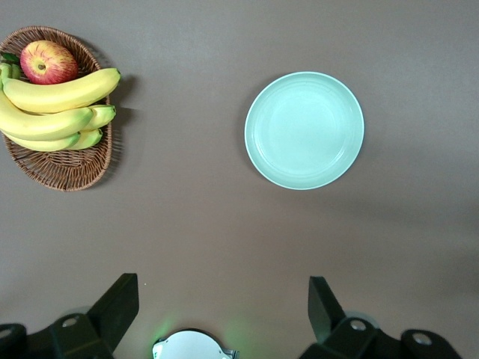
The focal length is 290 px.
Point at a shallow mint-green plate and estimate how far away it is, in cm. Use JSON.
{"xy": [304, 126], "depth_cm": 50.5}
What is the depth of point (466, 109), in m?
0.48
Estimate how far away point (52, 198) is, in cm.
58.5
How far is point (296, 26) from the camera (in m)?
0.46
